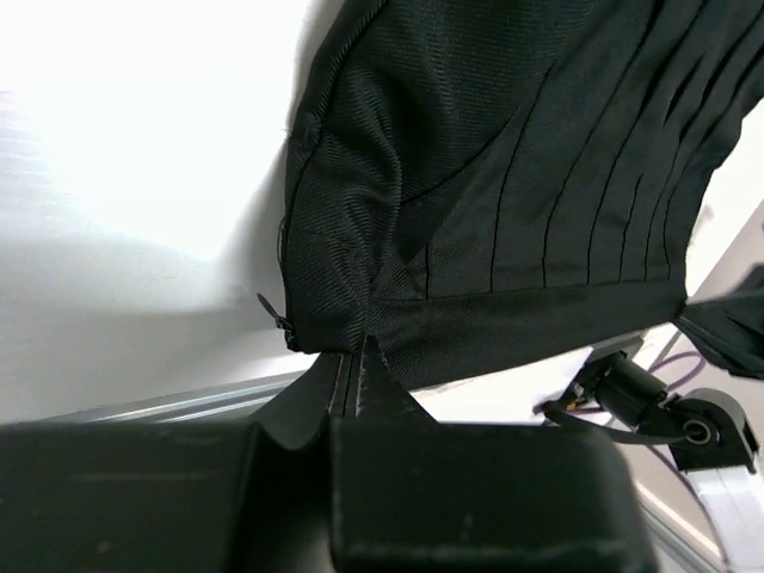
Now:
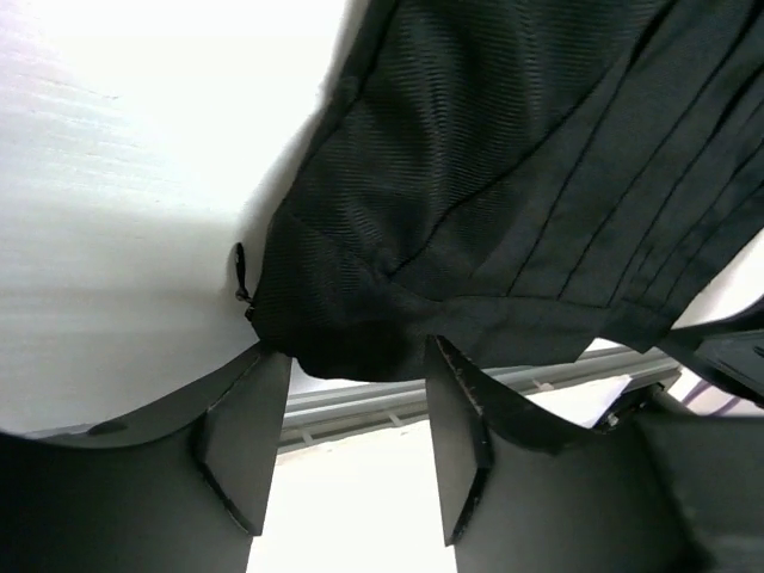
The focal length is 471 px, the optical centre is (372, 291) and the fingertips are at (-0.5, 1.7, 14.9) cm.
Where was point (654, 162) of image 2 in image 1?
[589, 147]
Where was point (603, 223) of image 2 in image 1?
[554, 208]
